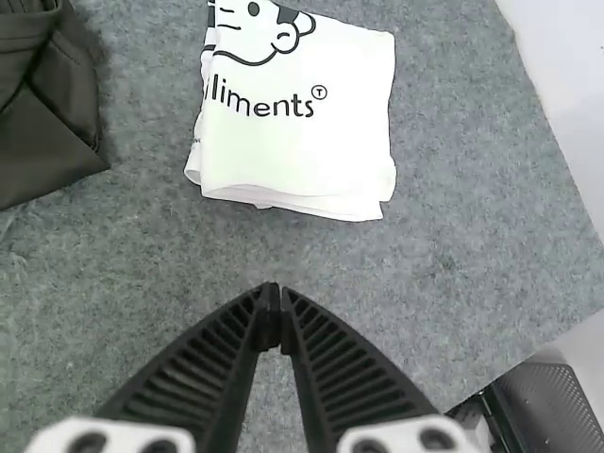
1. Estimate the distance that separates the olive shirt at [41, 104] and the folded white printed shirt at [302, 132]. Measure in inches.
6.4 in
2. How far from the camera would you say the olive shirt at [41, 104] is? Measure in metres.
0.253 m
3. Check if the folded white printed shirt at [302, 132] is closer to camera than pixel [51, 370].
No
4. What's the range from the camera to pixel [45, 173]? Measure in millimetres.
245 mm
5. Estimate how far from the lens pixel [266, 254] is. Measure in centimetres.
30.3 cm
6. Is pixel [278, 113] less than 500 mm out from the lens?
Yes
